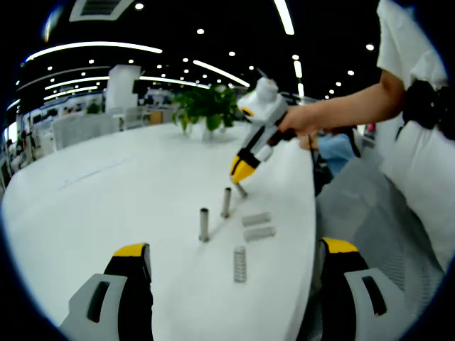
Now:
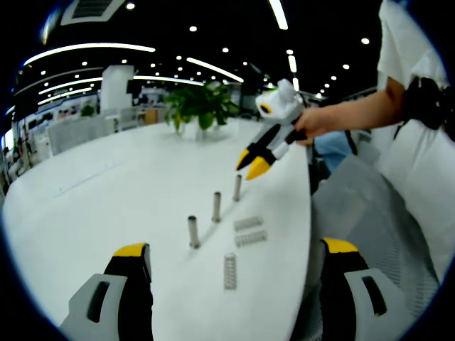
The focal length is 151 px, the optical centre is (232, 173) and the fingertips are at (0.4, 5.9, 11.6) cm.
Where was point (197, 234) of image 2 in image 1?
[207, 228]
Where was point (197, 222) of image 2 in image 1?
[209, 215]
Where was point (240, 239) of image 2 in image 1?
[249, 234]
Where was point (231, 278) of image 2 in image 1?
[241, 272]
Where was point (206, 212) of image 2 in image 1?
[215, 208]
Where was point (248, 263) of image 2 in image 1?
[257, 257]
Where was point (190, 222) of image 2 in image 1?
[202, 214]
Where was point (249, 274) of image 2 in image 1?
[258, 268]
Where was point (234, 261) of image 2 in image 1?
[244, 255]
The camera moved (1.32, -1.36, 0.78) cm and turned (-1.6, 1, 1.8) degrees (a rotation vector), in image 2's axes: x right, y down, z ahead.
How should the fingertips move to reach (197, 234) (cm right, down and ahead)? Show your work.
Match in image 1: (207, 228)
Lens distortion: too large to triangulate
Estimated depth: about 19.4 cm
Right of the camera: about -4.9 cm
Down from the camera: about 8.5 cm
Offset = (right, down, depth) - fingertips = (-4.9, 8.5, 19.4) - (0.4, 5.9, 11.6) = (-5.3, 2.6, 7.8) cm
Would closing now pinch that exact spot? no
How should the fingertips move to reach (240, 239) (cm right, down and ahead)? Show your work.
Match in image 1: (249, 234)
Lens distortion: too large to triangulate
Estimated depth: about 22.5 cm
Right of the camera: about 1.3 cm
Down from the camera: about 10.5 cm
Offset = (right, down, depth) - fingertips = (1.3, 10.5, 22.5) - (0.4, 5.9, 11.6) = (0.9, 4.6, 10.9) cm
Would closing now pinch that exact spot? no
